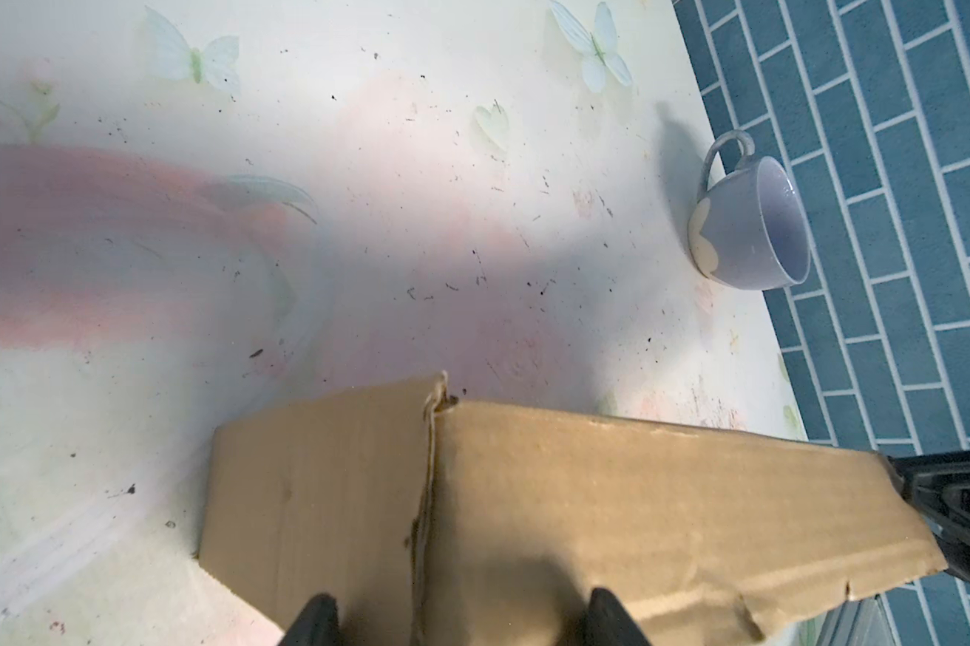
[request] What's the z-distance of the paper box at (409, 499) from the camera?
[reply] about 8.7 cm
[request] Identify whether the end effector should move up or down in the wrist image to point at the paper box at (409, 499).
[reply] up
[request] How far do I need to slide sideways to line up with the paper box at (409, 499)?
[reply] left by 0.7 cm
